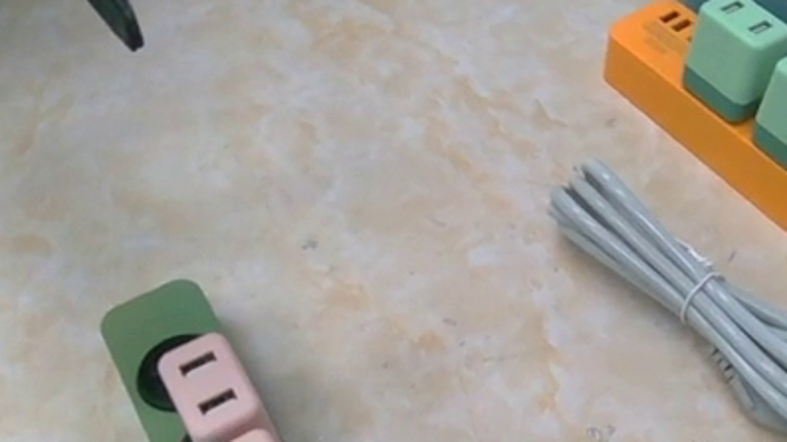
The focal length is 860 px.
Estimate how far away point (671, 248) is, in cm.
36.4
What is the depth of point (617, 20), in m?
0.462
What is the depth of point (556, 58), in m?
0.494
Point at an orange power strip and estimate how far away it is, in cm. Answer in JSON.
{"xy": [651, 32], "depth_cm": 45.4}
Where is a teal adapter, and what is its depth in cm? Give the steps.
Position in the image: (740, 46)
Endpoints: (704, 99), (758, 5)
Span in pixels = √((758 - 704)² + (99 - 5)²) = 108 px
True span ≈ 4.8 cm
Distance from the camera = focal length × true span / span in pixels = 860 × 4.8 / 108 = 38.2 cm
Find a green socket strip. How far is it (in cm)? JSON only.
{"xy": [167, 316], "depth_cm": 36.7}
